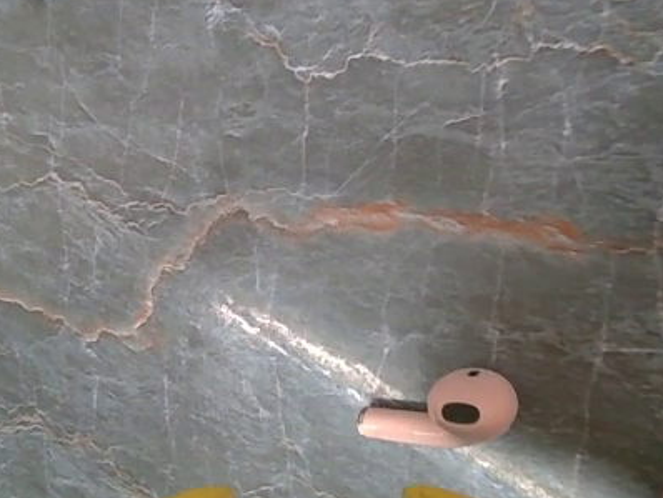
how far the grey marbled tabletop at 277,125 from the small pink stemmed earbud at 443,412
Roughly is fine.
About 7 cm.

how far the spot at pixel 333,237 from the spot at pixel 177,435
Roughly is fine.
About 7 cm.

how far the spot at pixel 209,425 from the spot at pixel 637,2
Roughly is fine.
About 12 cm.

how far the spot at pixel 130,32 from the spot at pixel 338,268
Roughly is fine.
About 7 cm.

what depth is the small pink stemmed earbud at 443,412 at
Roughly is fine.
Maybe 11 cm.

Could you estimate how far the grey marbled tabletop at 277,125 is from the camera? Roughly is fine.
The depth is 14 cm.

